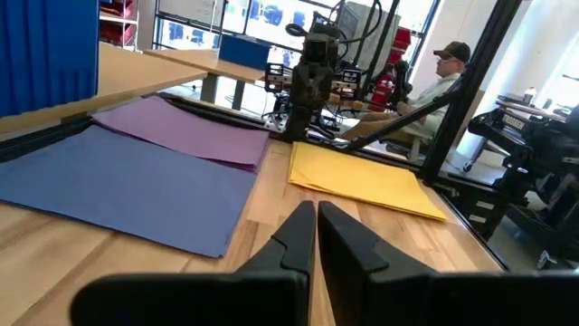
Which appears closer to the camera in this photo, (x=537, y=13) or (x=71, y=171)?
(x=71, y=171)

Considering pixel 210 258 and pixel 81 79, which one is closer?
pixel 210 258

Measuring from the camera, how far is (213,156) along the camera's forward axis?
0.549 m

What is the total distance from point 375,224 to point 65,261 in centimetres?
40.4

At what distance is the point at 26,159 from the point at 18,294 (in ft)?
0.789

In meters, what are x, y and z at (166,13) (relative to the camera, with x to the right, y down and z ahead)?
(-1.469, -1.795, 3.412)

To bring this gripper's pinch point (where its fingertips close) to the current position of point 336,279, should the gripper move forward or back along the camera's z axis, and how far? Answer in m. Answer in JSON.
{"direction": "back", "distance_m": 0.031}

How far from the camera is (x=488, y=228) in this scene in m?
0.799

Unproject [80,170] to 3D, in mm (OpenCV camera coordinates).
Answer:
(-292, 6, 399)

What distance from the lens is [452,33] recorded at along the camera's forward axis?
3.101 meters

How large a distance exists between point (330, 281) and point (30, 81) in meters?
0.603

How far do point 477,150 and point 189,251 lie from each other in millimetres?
3168

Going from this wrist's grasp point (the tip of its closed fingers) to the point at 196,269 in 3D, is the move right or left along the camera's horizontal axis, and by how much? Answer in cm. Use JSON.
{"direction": "left", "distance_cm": 10.7}

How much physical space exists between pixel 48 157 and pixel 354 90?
1.751 ft

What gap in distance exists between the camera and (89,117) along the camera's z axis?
551 mm

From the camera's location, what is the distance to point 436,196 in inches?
25.89

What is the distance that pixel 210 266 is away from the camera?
306 millimetres

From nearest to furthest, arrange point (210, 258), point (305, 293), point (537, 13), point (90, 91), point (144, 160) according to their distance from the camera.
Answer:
point (305, 293) → point (210, 258) → point (144, 160) → point (90, 91) → point (537, 13)

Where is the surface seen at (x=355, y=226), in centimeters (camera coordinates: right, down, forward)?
(1.8, 1.7, 8.1)

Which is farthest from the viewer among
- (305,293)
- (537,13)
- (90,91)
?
(537,13)

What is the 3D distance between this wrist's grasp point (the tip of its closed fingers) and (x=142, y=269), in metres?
0.244

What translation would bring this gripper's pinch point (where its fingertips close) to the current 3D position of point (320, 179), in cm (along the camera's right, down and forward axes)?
(4.6, 0.8, 46.8)

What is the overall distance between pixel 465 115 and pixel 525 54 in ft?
10.315

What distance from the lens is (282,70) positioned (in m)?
0.589

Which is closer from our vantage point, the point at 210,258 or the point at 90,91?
the point at 210,258

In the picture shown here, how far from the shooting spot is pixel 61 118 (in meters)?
0.532

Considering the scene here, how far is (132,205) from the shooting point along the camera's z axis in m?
0.362
